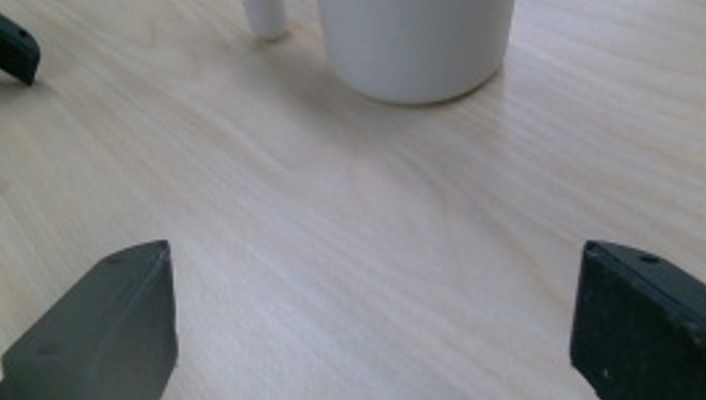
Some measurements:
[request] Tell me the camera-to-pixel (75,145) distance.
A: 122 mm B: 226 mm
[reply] B
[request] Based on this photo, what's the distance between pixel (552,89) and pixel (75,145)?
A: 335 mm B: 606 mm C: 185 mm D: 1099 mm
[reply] C
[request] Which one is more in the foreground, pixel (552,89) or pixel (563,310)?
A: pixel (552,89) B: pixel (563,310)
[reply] B
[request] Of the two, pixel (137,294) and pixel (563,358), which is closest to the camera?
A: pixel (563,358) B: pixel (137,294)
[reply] B
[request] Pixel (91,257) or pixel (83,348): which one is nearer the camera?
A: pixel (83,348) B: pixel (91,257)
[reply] A
